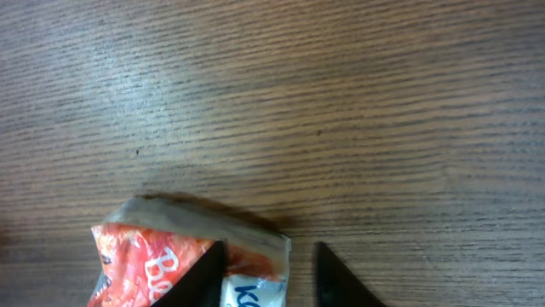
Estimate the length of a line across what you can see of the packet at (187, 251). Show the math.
True size ≈ 7.1 cm
Endpoints: (99, 251), (289, 251)
Apparent size = 289 - 99 = 190 px
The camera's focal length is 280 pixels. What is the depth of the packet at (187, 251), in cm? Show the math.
Distance from the camera = focal length * true size / apparent size = 280 * 7.1 / 190 = 10.5 cm
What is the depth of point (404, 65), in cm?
9.4
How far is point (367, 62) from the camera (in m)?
0.096
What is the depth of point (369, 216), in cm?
10.7
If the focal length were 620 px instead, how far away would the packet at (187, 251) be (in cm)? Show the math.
Distance from the camera = focal length * true size / apparent size = 620 * 7.1 / 190 = 23.2 cm
